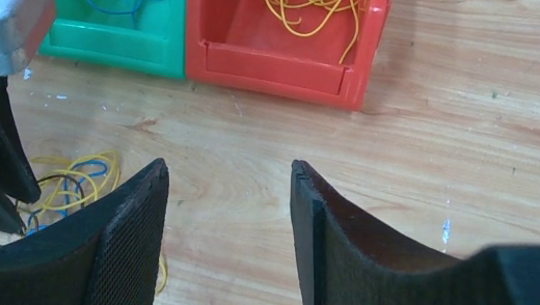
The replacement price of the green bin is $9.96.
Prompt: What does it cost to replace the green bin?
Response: $9.96

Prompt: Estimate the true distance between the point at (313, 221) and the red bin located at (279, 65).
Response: about 0.20 m

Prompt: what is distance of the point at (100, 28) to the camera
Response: about 0.30 m

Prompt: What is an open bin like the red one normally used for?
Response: It is used for holding and sorting loose items.

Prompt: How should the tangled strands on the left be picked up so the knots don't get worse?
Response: Gently, without pulling them tight

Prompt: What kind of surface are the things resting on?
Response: A light wooden surface

